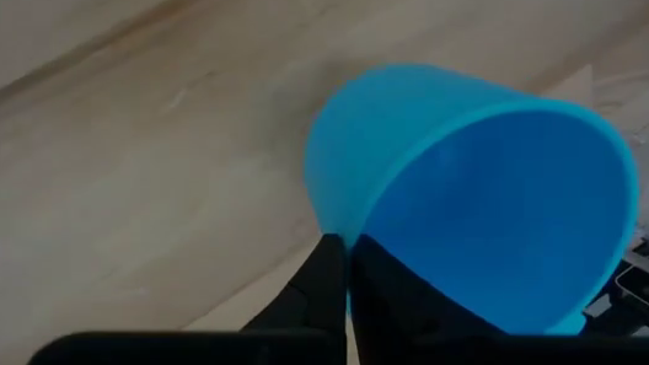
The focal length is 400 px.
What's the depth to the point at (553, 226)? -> about 14.1 centimetres
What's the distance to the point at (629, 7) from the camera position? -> about 25.2 centimetres
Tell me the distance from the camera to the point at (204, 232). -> about 19.8 centimetres
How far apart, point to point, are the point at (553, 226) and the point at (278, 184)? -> about 12.2 centimetres
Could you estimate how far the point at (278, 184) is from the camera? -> about 20.4 centimetres
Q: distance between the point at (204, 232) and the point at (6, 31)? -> about 11.4 centimetres
